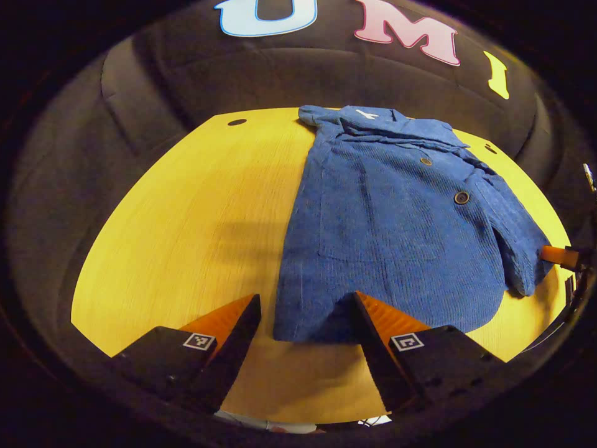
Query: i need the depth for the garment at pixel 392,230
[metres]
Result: roughly 0.195 m
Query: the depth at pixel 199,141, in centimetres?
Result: roughly 41.1 cm
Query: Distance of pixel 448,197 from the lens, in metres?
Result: roughly 0.222 m
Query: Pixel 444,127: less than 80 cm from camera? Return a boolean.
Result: true
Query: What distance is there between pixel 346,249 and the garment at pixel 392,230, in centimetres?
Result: roughly 5.8 cm
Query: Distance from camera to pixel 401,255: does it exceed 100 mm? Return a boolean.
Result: true
